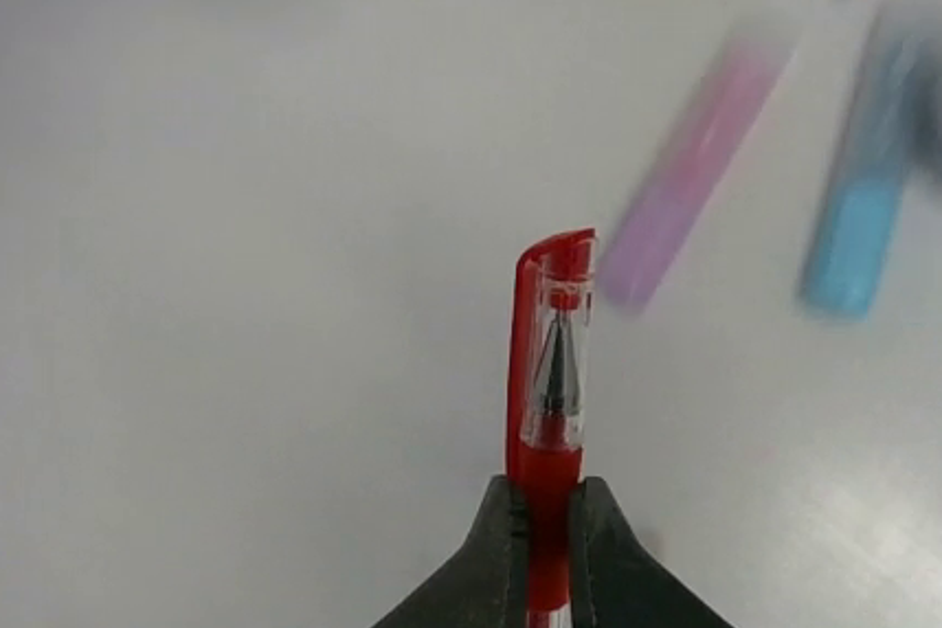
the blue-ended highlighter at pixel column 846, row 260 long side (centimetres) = 11.2
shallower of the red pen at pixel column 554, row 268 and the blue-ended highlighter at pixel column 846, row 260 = red pen
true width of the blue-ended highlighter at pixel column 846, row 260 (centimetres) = 2.4
